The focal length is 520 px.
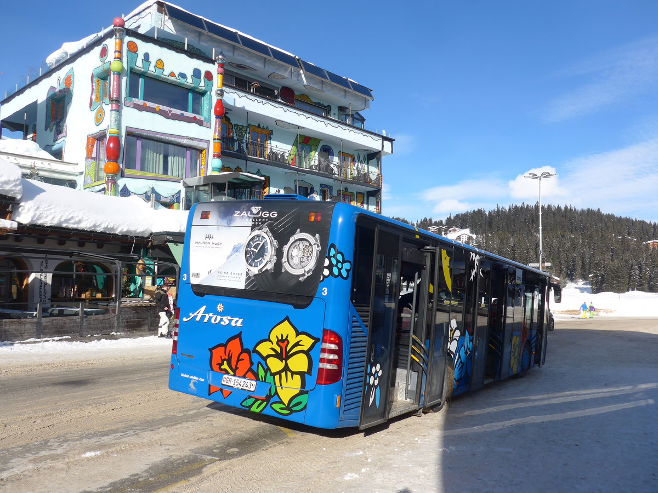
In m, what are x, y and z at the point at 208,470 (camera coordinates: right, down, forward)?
(-1.14, 2.11, 4.92)

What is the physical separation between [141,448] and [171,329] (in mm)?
12480

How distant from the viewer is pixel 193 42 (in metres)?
29.4

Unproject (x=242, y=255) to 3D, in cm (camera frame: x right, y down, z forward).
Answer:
(-106, 11, 636)

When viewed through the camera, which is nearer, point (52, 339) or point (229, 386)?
point (229, 386)

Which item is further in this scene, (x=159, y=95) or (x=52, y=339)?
(x=159, y=95)

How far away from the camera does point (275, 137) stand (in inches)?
1367

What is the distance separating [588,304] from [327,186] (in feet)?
120

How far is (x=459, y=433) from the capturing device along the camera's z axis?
6918mm

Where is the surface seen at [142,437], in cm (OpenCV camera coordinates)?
(-210, 216, 589)

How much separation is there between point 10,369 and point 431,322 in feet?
27.9

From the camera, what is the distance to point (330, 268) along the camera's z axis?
5.65 meters

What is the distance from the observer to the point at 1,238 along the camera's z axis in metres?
17.2

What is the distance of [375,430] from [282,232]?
114 inches

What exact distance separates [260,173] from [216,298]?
28.2 metres

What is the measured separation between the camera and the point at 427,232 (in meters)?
7.36

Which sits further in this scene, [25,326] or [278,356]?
[25,326]

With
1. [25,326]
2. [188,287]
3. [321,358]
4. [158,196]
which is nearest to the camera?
[321,358]

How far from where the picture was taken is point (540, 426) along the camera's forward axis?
7.48 meters

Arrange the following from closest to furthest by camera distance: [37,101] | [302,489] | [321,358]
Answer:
[302,489]
[321,358]
[37,101]

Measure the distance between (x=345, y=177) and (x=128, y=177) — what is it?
1751 centimetres

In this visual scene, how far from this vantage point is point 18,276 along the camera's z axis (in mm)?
18469

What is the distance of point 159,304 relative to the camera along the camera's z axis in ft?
56.9
